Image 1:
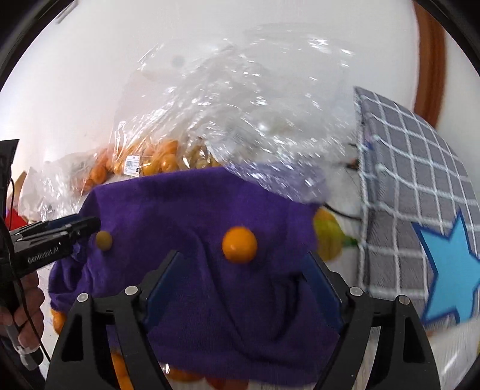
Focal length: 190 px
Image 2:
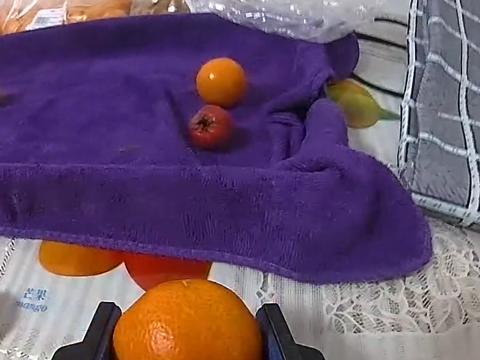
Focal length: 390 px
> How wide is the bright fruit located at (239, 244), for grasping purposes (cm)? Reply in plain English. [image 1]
The real-world width of the bright fruit located at (239, 244) is close to 3.2 centimetres.
